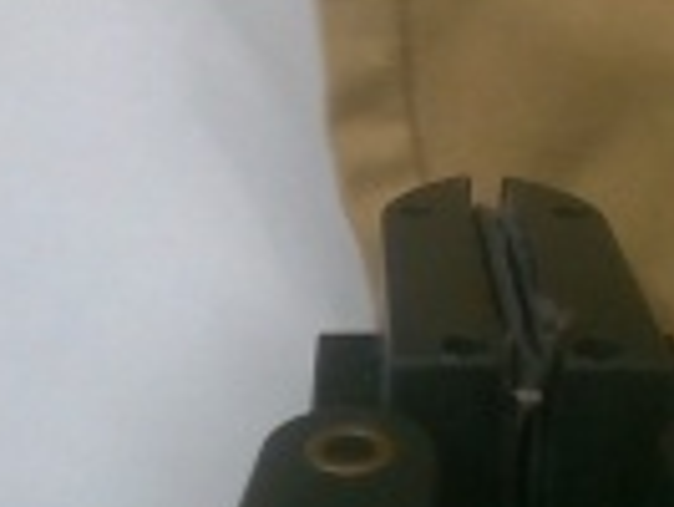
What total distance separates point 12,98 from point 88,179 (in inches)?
0.71

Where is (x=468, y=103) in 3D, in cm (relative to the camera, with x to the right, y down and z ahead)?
(1.5, -1.7, 12.4)

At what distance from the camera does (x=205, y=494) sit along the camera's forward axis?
0.404ft

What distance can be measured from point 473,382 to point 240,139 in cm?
7.3

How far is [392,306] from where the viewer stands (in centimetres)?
8.4

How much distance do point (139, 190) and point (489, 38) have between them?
0.158 feet

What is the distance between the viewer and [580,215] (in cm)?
9.7

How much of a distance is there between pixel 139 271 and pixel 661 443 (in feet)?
0.26

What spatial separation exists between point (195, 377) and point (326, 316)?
1.7cm

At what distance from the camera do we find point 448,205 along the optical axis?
10.0 cm

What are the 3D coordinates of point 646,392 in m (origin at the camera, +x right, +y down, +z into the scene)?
(0.021, 0.009, 0.075)

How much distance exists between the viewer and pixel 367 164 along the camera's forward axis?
0.12m

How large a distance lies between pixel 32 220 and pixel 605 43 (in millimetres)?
74

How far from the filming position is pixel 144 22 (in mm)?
153

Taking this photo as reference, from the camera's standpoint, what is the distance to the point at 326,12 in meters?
0.13

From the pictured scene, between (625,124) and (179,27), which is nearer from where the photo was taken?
(625,124)

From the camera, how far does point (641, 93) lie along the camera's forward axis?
0.12m

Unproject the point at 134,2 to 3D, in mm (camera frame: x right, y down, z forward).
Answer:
(-28, -35, 154)

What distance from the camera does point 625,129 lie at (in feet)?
0.39
